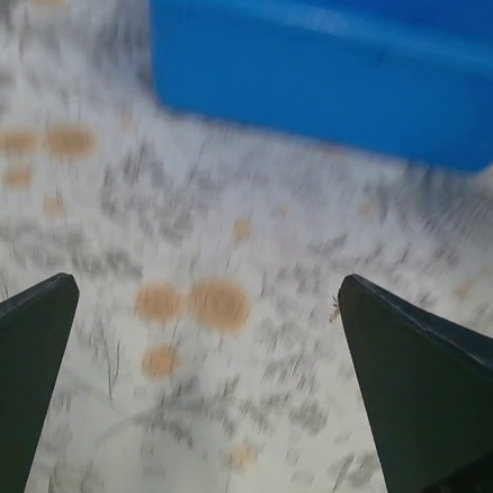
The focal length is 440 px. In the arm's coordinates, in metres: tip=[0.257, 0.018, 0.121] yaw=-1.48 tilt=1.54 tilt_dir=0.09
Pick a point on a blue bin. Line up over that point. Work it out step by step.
Blue bin: at (419, 56)
Spot straight below the gripper: (171, 395)
Offset right in the image ≈ 0.151 m
Offset up in the image ≈ 0.209 m
Image right, in the arm's axes = (cos(yaw), sin(yaw)) = (cos(-1.48), sin(-1.48)) = (0.091, -0.996)
Image up, in the arm's axes = (-sin(yaw), cos(yaw)) = (0.996, 0.091)
Move = offset right × image right + offset up × image up = 0.151 × (0.091, -0.996) + 0.209 × (0.996, 0.091) = (0.222, -0.131) m
Goal = tip + move = (0.257, 0.018) + (0.222, -0.131) = (0.479, -0.113) m
Distance to move = √(0.222² + (-0.131)²) = 0.258 m
Lined up before the move (within 0.02 m)? 0.258 ≥ 0.02, so no
